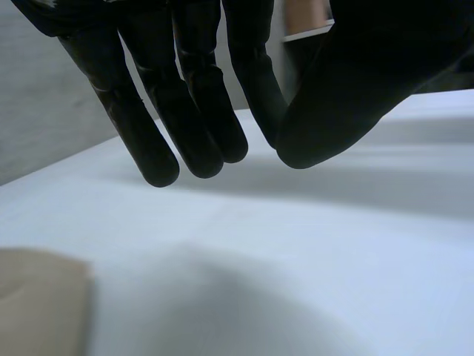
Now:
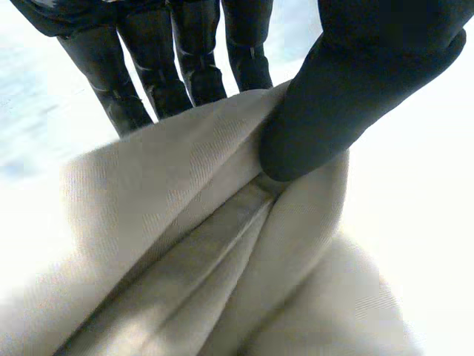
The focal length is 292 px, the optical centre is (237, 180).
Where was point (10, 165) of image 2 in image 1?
out of view
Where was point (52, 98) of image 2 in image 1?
out of view
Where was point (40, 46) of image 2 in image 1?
out of view
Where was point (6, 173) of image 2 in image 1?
out of view
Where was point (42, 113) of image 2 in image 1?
out of view
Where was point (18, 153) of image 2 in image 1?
out of view
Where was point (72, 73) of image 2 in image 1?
out of view
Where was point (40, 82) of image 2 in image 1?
out of view
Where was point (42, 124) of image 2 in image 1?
out of view
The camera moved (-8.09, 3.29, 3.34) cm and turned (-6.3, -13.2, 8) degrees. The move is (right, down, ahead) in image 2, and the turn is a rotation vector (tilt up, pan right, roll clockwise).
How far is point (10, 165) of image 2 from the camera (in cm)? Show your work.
Same point in image 1: out of view, so can't triangulate
Depth ≈ 50.8 cm
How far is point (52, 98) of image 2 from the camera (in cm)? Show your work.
Same point in image 1: out of view, so can't triangulate
Depth ≈ 54.9 cm
